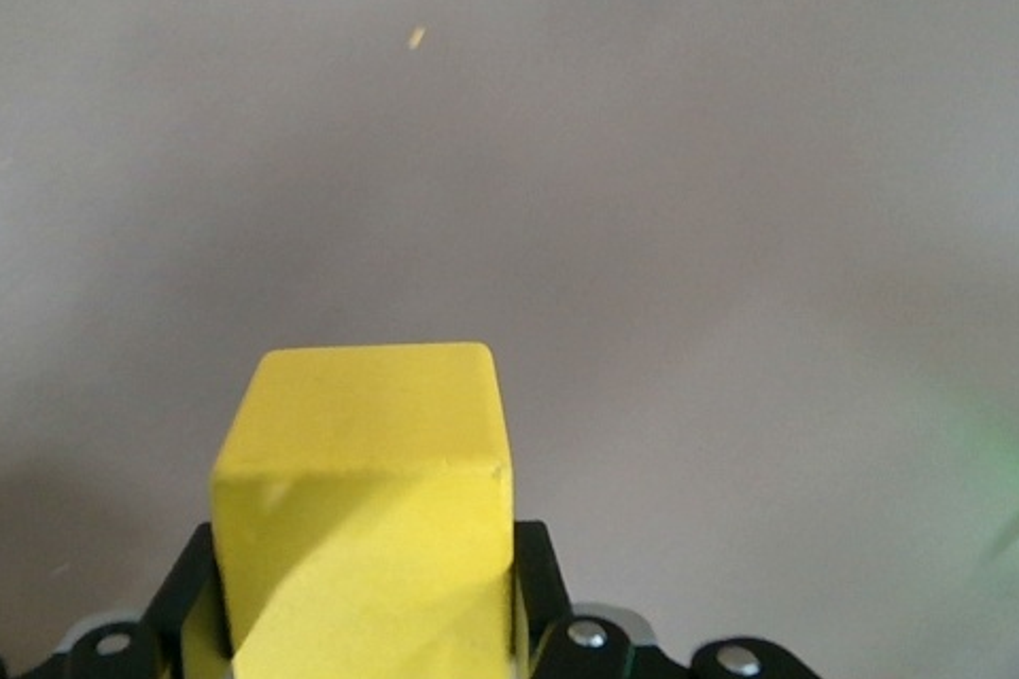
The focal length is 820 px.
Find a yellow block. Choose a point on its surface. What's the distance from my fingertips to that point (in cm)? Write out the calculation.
Where the fingertips would meet: at (371, 561), depth ≈ 16.4 cm
Yellow block: at (361, 472), depth ≈ 12.7 cm
Ahead = object depth - fingertip depth = 12.7 - 16.4 = -3.7 cm
Right of the fingertips ≈ 0.1 cm
Down from the fingertips ≈ -2.7 cm
Straight-line distance = √(ahead² + right² + down²) = √((-3.7)² + 0.1² + (-2.7)²) = 4.6 cm
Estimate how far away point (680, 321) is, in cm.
40.3
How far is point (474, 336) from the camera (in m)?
0.387
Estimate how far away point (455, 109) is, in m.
0.343
